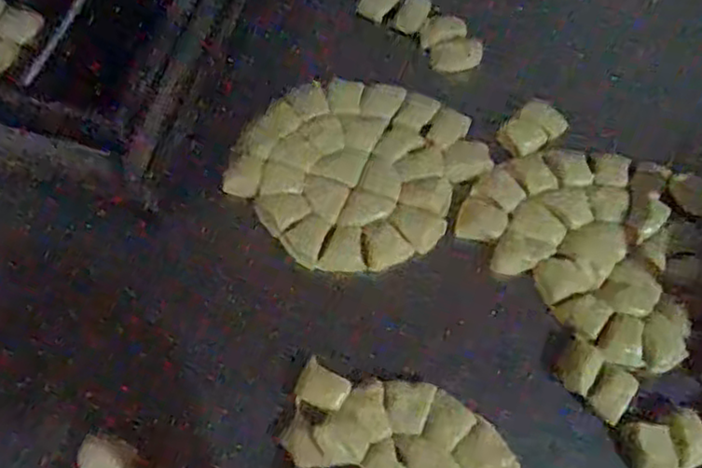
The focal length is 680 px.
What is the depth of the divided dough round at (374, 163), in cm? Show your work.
Edge pixels: (227, 165), (493, 165)
Real size ≈ 22.4 cm
Size in pixels = 493 − 227 = 266 px
Distance from the camera = focal length × real size / size in pixels = 680 × 22.4 / 266 = 57.3 cm
